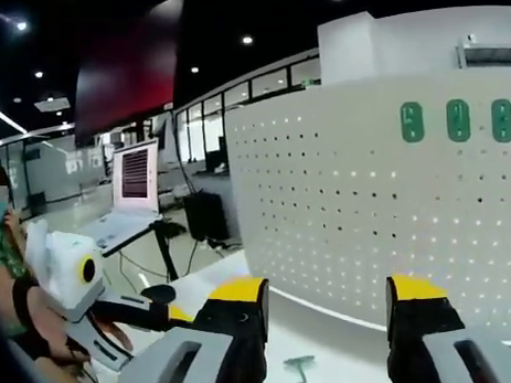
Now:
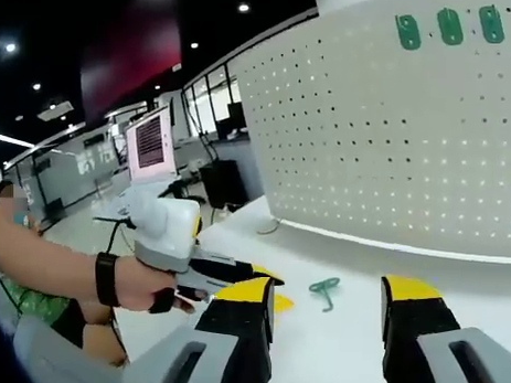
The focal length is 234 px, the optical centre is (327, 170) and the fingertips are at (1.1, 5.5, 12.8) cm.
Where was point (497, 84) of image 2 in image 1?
[499, 183]
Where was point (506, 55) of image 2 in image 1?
out of view
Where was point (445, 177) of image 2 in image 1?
[432, 254]
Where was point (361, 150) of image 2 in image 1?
[347, 219]
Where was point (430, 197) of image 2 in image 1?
[415, 273]
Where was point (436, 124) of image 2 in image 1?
[430, 204]
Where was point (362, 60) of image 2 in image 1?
[360, 139]
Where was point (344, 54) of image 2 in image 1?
[341, 132]
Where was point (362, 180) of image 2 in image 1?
[345, 248]
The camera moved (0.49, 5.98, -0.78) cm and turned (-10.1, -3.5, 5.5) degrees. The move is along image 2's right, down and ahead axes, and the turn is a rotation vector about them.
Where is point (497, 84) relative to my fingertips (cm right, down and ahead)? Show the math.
In image 1: (499, 183)
Lens distortion: too large to triangulate
Depth by eye: about 19.6 cm
Right of the camera: about 18.9 cm
Down from the camera: about -9.6 cm
From the fingertips = (right, down, depth) - fingertips = (18.9, -9.6, 19.6) - (1.1, 5.5, 12.8) = (17.8, -15.1, 6.8) cm
Between the fingers? no
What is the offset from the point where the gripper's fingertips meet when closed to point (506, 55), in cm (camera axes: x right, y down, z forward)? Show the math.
In image 1: out of view, so can't triangulate
Depth by eye: about 17.6 cm
Right of the camera: about 19.6 cm
Down from the camera: about -12.6 cm
From the fingertips = (right, down, depth) - fingertips = (19.6, -12.6, 17.6) - (1.1, 5.5, 12.8) = (18.5, -18.1, 4.8) cm
Between the fingers? no
